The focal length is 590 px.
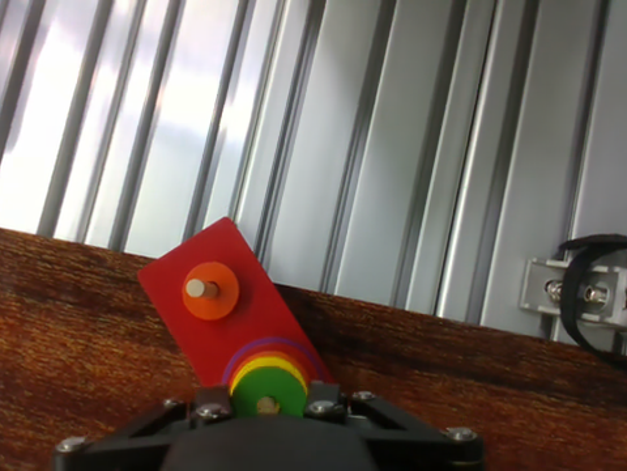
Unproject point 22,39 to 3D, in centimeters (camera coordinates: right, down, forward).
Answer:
(-16.7, -11.2, 33.0)

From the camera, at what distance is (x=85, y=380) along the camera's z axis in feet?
1.013

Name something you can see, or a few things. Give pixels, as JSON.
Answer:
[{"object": "orange ring", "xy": [209, 293]}, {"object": "cable", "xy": [570, 309]}, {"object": "Hanoi block", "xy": [268, 390]}]

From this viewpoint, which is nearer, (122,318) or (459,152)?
(122,318)

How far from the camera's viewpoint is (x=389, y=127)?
1.095 feet

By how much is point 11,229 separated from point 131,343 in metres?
0.092

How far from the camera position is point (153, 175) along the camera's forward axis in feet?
1.067

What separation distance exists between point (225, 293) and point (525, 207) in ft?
0.561

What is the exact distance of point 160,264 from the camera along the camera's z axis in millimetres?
303

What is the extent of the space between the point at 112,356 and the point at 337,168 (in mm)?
159

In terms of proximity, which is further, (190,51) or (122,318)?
(190,51)

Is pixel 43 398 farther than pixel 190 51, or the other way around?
pixel 190 51

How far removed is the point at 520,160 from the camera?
1.101 feet

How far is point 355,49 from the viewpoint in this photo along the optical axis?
1.110ft

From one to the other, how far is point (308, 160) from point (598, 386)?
195 mm

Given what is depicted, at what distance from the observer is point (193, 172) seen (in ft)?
1.071

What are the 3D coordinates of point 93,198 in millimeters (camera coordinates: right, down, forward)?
(-123, -21, 322)

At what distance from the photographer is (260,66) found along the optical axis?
335mm
